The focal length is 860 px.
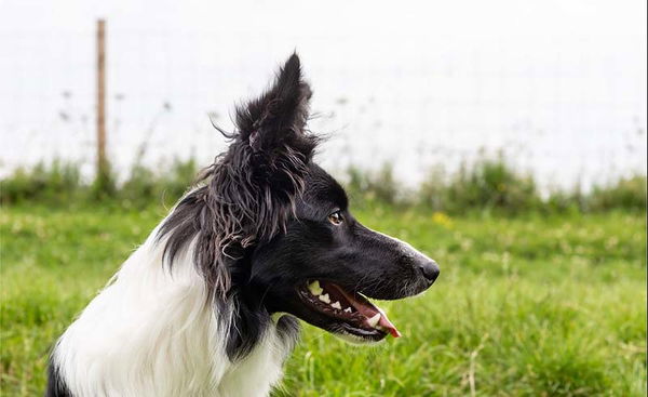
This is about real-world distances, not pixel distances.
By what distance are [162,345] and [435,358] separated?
6.64 ft

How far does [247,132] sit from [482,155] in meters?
7.38

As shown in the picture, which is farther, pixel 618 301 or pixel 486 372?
pixel 618 301

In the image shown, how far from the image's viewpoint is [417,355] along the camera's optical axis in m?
4.29

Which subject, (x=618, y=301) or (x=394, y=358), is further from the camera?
(x=618, y=301)

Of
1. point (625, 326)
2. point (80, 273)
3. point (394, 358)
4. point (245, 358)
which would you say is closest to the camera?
point (245, 358)

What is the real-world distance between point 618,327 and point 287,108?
3157 mm

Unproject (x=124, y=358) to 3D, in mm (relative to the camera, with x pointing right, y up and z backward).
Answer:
(-653, -524, -2803)

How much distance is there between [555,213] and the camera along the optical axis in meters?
9.71

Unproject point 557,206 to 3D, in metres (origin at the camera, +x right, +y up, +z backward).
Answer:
(2.69, -0.09, -9.84)

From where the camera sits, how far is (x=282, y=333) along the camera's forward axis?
307cm

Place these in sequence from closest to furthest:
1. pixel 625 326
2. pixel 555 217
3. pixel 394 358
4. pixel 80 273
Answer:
1. pixel 394 358
2. pixel 625 326
3. pixel 80 273
4. pixel 555 217

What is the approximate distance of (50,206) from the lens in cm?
977

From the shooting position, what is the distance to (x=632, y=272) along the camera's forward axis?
7.86 meters

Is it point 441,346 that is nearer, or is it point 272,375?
point 272,375

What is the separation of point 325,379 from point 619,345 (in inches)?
71.3

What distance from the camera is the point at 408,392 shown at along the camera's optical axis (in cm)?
413

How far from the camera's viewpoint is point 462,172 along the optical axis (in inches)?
388

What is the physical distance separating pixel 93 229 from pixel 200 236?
6170 mm

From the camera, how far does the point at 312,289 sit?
9.73ft

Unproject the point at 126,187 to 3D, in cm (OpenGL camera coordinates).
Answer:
(-225, 12, -978)

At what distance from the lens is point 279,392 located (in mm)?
4020

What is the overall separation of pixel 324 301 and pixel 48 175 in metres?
7.69
